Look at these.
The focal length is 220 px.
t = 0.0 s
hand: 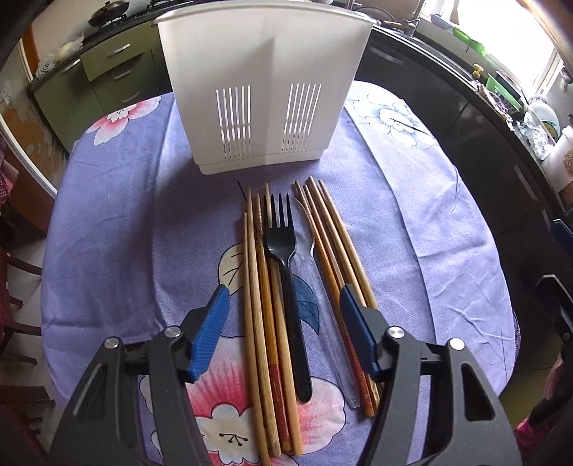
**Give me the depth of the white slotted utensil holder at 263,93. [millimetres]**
134 mm.

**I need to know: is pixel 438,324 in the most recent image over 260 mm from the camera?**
No.

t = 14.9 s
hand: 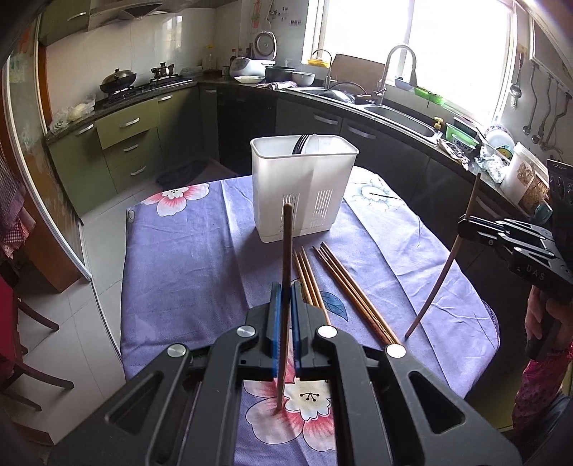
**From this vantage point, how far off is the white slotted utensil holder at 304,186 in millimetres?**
293 mm.

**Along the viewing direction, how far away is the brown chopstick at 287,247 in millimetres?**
131 mm.

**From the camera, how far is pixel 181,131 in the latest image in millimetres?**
1513 mm.

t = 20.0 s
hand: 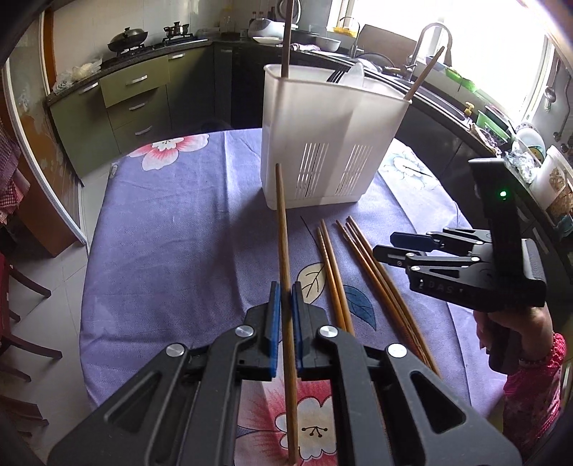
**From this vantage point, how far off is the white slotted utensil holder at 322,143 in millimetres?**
193 mm.

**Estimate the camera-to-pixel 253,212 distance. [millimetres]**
257 mm.

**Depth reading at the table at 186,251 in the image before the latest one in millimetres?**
334 mm.

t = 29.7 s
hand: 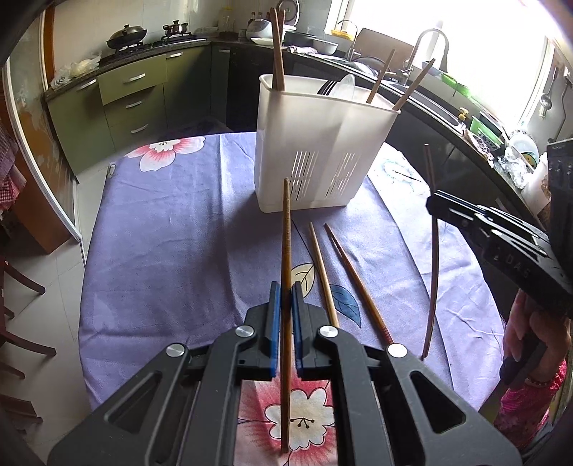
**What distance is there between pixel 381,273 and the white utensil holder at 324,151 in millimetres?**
160 mm.

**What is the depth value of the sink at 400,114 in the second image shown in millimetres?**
970 mm.

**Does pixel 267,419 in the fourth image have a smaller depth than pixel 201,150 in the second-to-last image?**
Yes.

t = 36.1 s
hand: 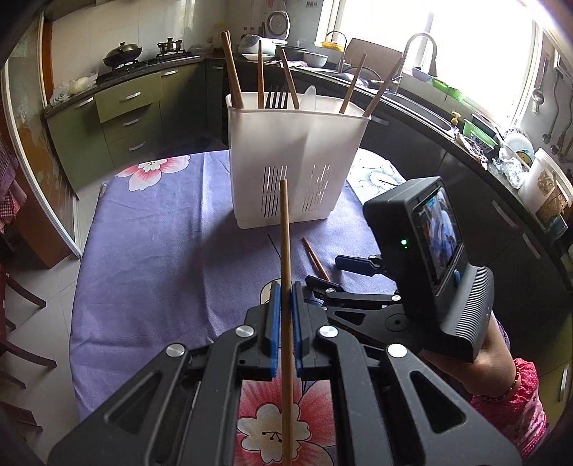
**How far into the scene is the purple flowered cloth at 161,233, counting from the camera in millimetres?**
258 mm.

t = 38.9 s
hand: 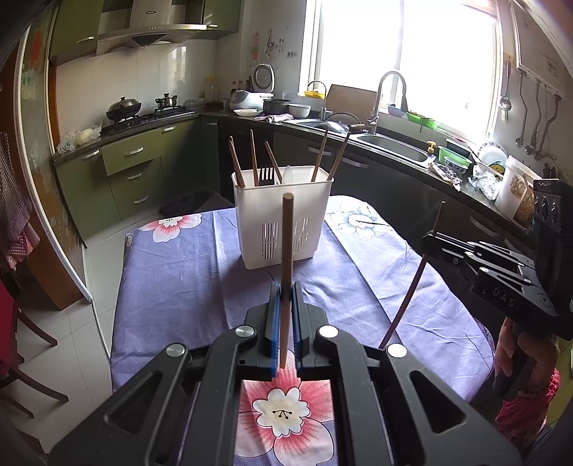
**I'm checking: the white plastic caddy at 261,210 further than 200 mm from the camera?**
Yes.

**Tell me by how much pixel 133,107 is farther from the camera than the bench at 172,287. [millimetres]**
886 mm.

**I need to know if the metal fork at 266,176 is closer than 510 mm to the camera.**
Yes.

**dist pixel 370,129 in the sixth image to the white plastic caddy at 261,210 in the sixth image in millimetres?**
1142 mm.

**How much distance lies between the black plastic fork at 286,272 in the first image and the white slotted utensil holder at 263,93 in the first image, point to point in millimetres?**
136 mm.

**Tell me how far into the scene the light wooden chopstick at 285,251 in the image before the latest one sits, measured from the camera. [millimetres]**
132 mm.

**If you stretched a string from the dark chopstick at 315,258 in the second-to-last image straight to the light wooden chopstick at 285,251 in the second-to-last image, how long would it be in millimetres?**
136 mm.

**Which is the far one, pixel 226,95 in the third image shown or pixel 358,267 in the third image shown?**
Pixel 226,95 in the third image shown.

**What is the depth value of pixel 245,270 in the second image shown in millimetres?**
320 mm.

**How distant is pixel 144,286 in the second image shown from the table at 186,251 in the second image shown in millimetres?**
93 mm.

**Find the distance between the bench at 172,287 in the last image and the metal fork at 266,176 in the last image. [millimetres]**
239 mm.

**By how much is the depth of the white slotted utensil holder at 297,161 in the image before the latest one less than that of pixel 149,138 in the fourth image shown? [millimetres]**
1182 mm.

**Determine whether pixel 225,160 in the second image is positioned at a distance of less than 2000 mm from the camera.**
Yes.

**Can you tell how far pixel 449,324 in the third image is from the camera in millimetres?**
197 mm.

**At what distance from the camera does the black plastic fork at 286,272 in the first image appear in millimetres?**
169 mm.

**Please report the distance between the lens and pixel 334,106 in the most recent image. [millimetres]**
1290 mm.

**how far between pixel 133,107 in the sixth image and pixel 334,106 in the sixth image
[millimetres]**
1541 mm.

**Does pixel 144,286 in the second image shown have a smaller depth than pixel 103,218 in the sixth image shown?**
Yes.

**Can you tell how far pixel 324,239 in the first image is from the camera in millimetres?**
187 mm.

